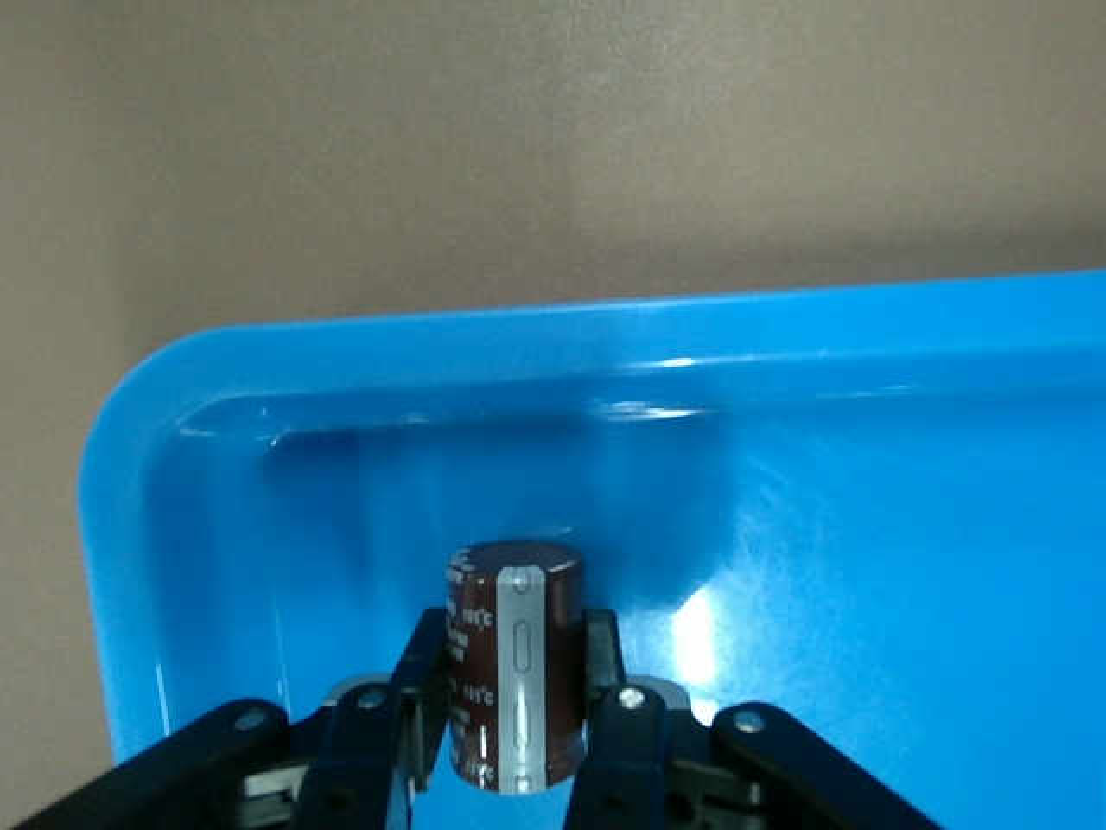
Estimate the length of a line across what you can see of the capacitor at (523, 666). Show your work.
True size ~ 2.7 cm
Edge pixels: (450, 669), (583, 665)
Apparent size = sqrt((583 - 450)**2 + (669 - 665)**2) = 133 px
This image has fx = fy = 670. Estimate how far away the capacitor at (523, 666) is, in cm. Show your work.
Depth = focal length * true size / apparent size = 670 * 2.7 / 133 = 13.6 cm
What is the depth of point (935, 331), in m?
0.12
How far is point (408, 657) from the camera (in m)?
0.14
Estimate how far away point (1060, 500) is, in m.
0.16
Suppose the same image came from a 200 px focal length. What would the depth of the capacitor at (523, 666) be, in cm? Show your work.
Depth = focal length * true size / apparent size = 200 * 2.7 / 133 = 4.1 cm
